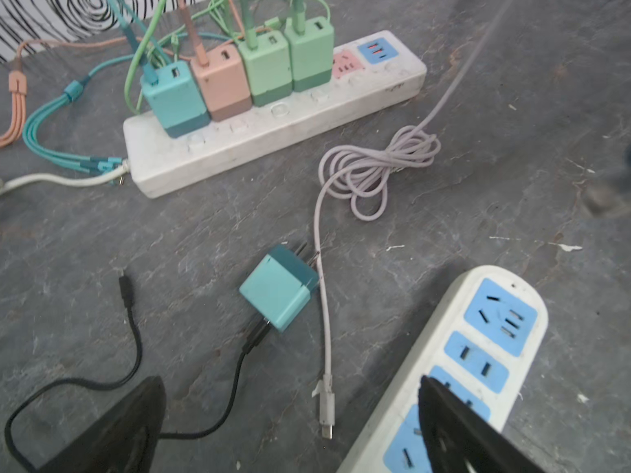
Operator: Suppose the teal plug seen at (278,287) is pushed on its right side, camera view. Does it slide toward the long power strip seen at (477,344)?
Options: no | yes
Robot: no
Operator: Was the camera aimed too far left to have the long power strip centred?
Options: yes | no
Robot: yes
